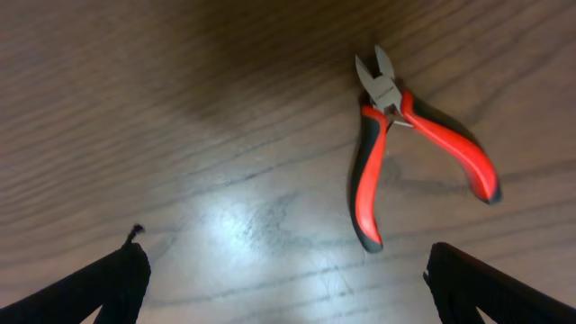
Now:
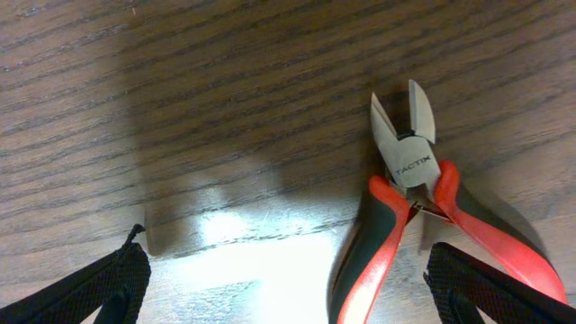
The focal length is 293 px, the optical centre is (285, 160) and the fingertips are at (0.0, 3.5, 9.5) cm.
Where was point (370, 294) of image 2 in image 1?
[372, 180]
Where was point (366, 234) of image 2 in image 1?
[365, 143]
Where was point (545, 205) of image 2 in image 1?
[473, 115]
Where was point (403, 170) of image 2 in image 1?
[379, 97]
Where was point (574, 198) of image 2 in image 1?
[489, 109]
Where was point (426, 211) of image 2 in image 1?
[398, 122]
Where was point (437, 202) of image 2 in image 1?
[403, 114]
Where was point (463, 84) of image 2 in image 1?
[408, 46]
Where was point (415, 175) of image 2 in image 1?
[387, 99]
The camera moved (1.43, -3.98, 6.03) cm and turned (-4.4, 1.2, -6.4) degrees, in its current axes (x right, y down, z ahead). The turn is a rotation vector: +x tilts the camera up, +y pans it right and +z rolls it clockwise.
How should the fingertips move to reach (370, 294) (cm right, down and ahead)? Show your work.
Same point in image 1: (372, 180)
Lens distortion: small
Without the rotation = (372, 180) rotated by (4.4, -1.2, 6.4) degrees = (364, 167)
Parallax in y = 167 − 294 = -127 px
Pixels from centre = 167 − 160 = 7 px
Depth = (focal length × move down − pixels from centre × move ahead) ÷ parallax = (293 × (-3.98) − 7 × 6.03) ÷ (-127) = (-1166.14 − 42.21) ÷ (-127) = -1208.35 ÷ (-127) = 9.5 cm
Right of the camera = (x − centre x) × depth ÷ focal length = (370 − 285) × 9.5 ÷ 293 = 2.8 cm
Down from the camera = (y − centre y) × depth ÷ focal length = (294 − 160) × 9.5 ÷ 293 = 4.3 cm
From the fingertips = (right, down, depth) − fingertips = (2.8, 4.3, 9.5) − (0.0, 3.5, 9.5) = (2.8, 0.8, 0.0) cm
Would the fingertips close on that exact spot? maybe
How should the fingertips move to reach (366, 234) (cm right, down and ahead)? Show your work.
Same point in image 1: (365, 143)
Lens distortion: small
Without the rotation = (365, 143) rotated by (4.4, -1.2, 6.4) degrees = (362, 129)
Parallax in y = 129 − 234 = -105 px
Pixels from centre = 129 − 160 = -31 px
Depth = (focal length × move down − pixels from centre × move ahead) ÷ parallax = (293 × (-3.98) − (-31) × 6.03) ÷ (-105) = (-1166.14 − (-186.93)) ÷ (-105) = -979.21 ÷ (-105) = 9.3 cm
Right of the camera = (x − centre x) × depth ÷ focal length = (366 − 285) × 9.3 ÷ 293 = 2.6 cm
Down from the camera = (y − centre y) × depth ÷ focal length = (234 − 160) × 9.3 ÷ 293 = 2.3 cm
From the fingertips = (right, down, depth) − fingertips = (2.6, 2.3, 9.3) − (0.0, 3.5, 9.5) = (2.6, -1.2, -0.2) cm
Would the fingertips close on that exact spot? maybe
